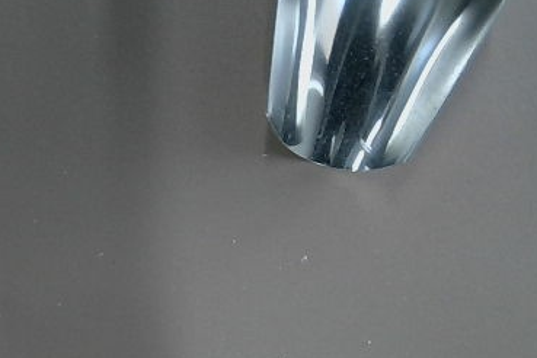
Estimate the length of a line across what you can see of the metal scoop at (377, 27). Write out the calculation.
Actual span ≈ 9.1 cm
Edges: (276, 15), (480, 40)
Apparent span = √((480 − 276)² + (40 − 15)²) = 206 px
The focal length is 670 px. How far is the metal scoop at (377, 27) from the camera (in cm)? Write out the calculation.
Distance from the camera = focal length × actual span / apparent span = 670 × 9.1 / 206 = 29.6 cm
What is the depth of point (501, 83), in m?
0.322
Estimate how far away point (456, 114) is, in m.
0.324
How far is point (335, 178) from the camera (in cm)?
33.0
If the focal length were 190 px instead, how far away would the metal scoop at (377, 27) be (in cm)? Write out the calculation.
Distance from the camera = focal length × actual span / apparent span = 190 × 9.1 / 206 = 8.4 cm
